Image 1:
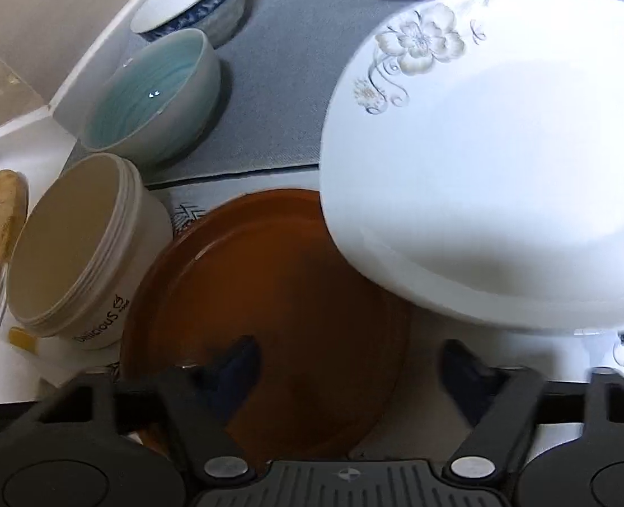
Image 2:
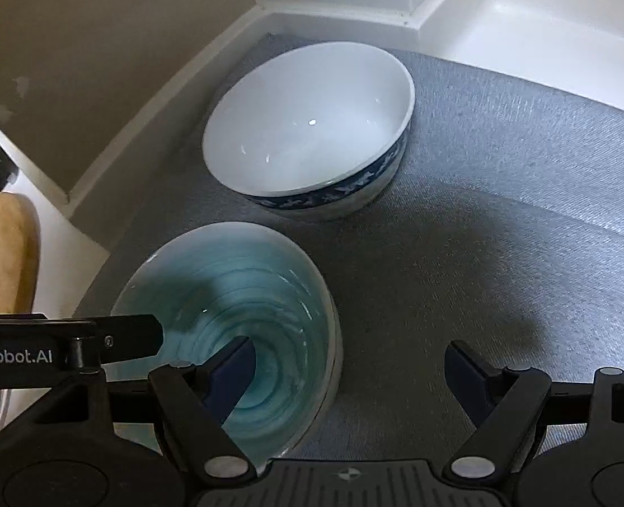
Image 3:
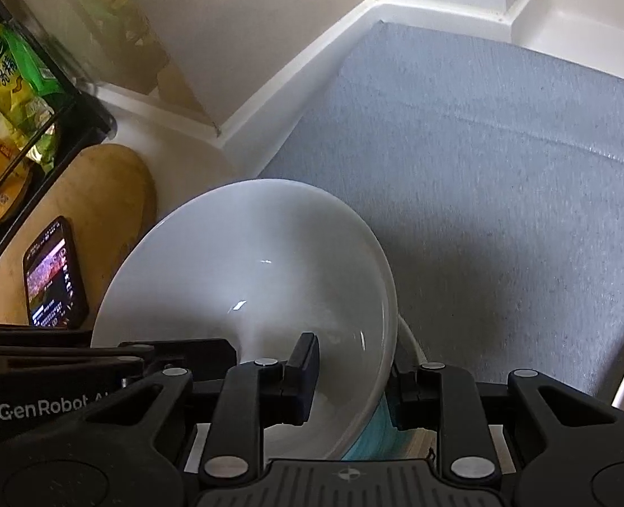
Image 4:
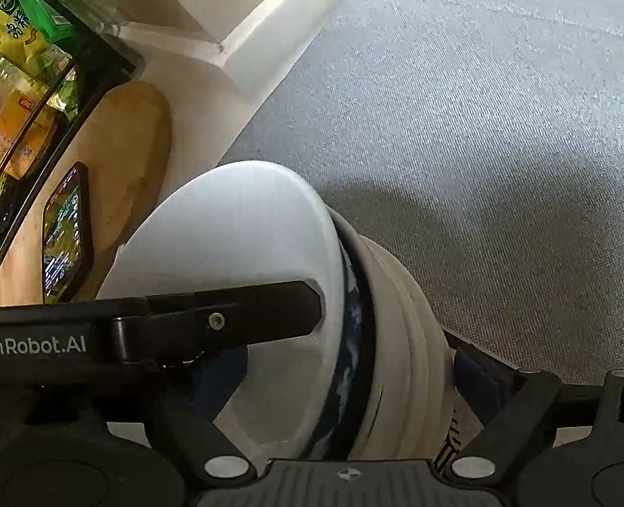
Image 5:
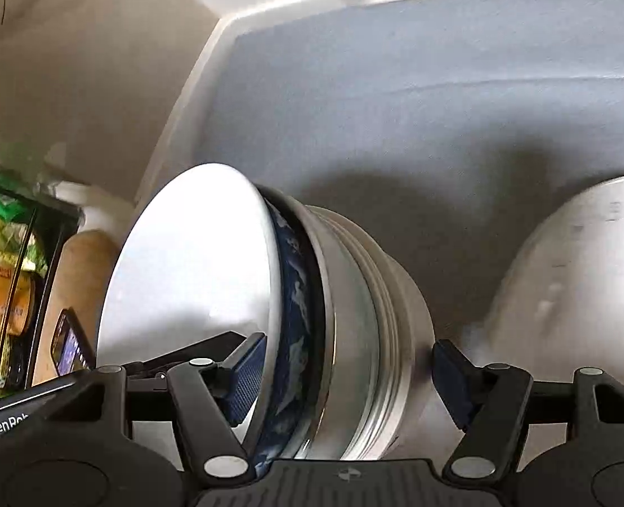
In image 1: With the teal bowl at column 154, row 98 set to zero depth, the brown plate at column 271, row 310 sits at -10 centimeters.
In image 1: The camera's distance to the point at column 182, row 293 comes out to 23 centimeters.
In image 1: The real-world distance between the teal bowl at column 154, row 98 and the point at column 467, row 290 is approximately 28 centimeters.
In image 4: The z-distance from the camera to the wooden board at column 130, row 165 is 31 centimeters.
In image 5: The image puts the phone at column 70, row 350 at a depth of 41 centimeters.
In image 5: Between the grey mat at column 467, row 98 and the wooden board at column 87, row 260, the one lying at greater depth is the wooden board.
